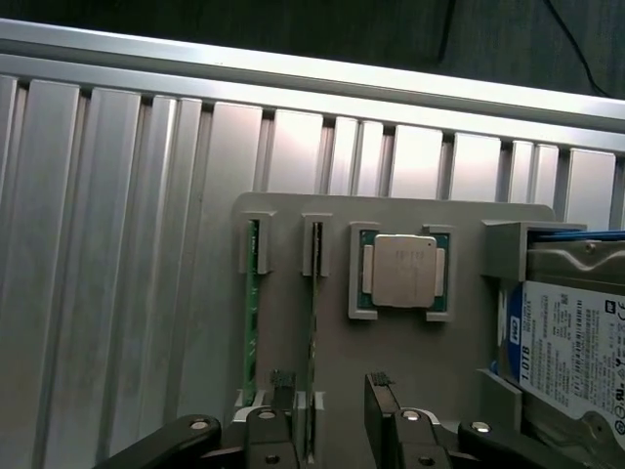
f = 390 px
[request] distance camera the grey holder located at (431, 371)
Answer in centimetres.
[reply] Maybe 24.3 centimetres.
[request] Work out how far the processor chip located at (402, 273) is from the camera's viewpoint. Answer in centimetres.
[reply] About 22.9 centimetres from the camera.
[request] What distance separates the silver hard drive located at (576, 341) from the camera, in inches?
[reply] Depth: 6.7 inches.
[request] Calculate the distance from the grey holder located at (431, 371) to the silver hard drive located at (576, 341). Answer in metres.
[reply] It comes to 0.092 metres.
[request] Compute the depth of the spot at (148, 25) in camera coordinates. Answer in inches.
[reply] Maybe 42.8 inches.
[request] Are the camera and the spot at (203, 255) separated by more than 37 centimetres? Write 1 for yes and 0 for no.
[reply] 0
